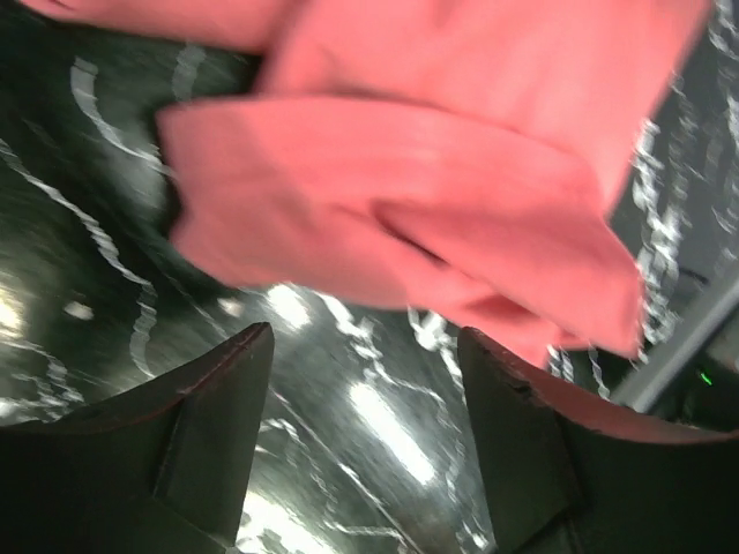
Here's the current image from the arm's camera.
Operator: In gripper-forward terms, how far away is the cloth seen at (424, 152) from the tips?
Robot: 0.057 m
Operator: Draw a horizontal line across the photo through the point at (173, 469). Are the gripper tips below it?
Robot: no
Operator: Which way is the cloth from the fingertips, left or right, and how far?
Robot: right by 0.021 m
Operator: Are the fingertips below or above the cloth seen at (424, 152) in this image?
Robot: below
